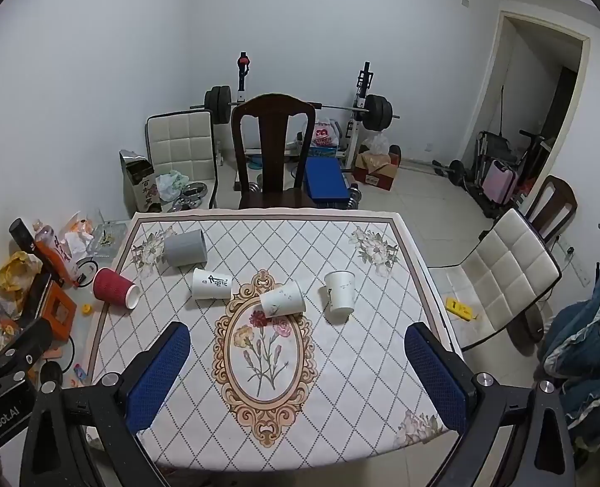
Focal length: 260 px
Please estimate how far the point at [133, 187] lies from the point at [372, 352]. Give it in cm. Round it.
Roughly 119 cm in a straight line.
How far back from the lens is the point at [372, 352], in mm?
About 524 mm from the camera.
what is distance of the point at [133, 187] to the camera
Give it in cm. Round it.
Somewhere near 102 cm.
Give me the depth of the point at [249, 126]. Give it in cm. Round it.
Approximately 220 cm.
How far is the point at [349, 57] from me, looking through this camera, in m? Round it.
1.87 m or so.
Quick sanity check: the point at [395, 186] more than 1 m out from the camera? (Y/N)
Y
